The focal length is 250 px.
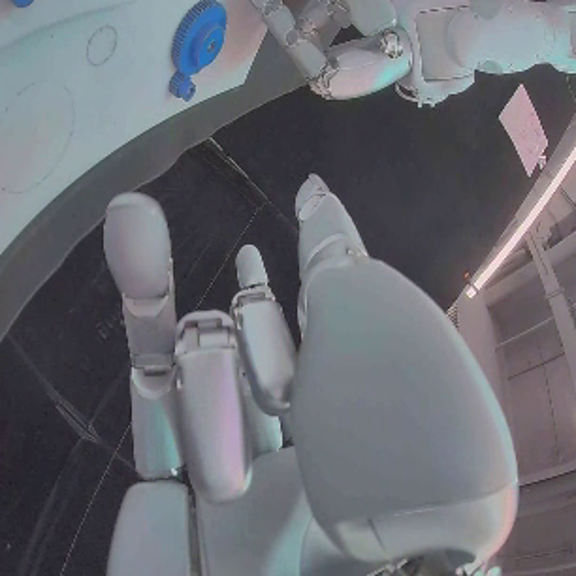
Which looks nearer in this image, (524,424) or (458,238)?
(458,238)

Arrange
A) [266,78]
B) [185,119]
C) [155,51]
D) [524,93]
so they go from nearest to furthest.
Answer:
[155,51]
[185,119]
[266,78]
[524,93]

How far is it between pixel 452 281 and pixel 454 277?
0.66 inches

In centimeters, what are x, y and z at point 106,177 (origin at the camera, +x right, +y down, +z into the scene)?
(-17.6, -8.3, 20.4)

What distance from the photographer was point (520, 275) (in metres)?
2.261

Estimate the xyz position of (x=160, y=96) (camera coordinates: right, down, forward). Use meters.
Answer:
(-0.126, -0.145, 0.205)

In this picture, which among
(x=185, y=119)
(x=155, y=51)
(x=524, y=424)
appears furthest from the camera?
(x=524, y=424)

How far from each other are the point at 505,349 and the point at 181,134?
336.1cm

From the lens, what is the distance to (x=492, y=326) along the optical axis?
8.057ft

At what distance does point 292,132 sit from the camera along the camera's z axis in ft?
2.885

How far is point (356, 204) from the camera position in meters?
0.964

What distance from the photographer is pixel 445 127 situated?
2.650 ft

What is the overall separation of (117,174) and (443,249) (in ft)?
3.691

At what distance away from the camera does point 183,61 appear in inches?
7.12

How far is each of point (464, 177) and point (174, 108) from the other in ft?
3.526

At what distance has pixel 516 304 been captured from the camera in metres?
2.229

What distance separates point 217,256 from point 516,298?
3.299 meters

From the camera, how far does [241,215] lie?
2.997ft

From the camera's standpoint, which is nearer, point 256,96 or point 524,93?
point 256,96

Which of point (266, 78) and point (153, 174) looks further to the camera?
point (266, 78)

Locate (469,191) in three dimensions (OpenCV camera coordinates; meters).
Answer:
(0.761, -0.340, 0.867)

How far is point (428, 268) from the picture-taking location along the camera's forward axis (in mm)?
998

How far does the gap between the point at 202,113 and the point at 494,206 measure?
46.19 inches
